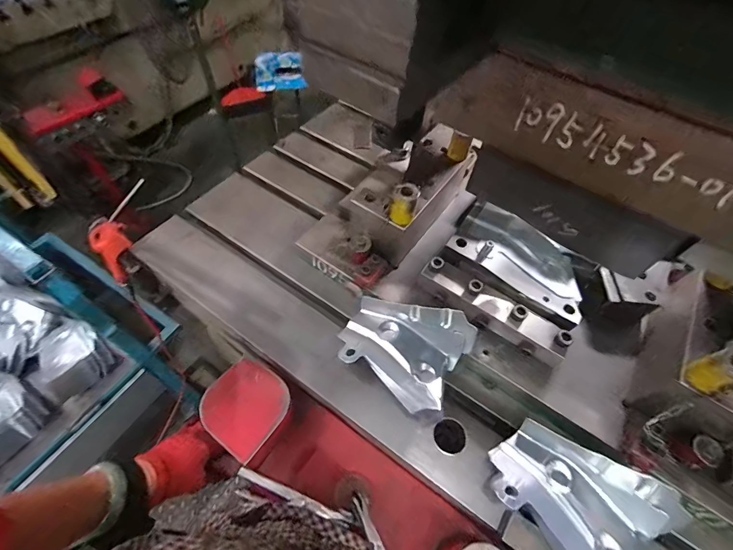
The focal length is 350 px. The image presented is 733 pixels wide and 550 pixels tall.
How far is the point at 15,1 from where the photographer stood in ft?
3.710

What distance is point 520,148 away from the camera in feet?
1.147

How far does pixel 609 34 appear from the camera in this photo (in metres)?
0.261

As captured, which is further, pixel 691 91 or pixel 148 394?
pixel 148 394

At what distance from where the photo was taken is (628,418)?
1.758 ft

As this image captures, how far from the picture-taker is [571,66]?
11.21 inches

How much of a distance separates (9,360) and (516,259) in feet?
3.638

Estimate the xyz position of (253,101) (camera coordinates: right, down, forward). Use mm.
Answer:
(-697, -1072, 2161)

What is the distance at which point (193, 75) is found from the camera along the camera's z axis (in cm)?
174.1

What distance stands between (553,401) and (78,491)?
0.604 m

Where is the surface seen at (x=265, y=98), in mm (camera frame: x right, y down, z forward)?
(-625, -1096, 2166)

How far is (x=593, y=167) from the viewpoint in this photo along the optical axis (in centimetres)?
31.9

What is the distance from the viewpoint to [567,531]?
435mm

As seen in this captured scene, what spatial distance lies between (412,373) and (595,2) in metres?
0.449

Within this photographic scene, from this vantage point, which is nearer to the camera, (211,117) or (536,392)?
(536,392)

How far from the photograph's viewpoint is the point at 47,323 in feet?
2.814

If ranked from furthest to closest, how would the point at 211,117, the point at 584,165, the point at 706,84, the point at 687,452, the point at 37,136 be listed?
1. the point at 211,117
2. the point at 37,136
3. the point at 687,452
4. the point at 584,165
5. the point at 706,84

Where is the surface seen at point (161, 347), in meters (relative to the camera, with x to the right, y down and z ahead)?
(-0.556, 0.196, 0.947)

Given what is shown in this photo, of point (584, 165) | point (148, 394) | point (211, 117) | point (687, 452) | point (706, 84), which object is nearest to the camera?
point (706, 84)

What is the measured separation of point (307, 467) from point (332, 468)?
0.039 m

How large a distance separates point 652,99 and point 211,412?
0.597 m

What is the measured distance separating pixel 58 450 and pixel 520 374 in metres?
0.977

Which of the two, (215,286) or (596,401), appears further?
(215,286)
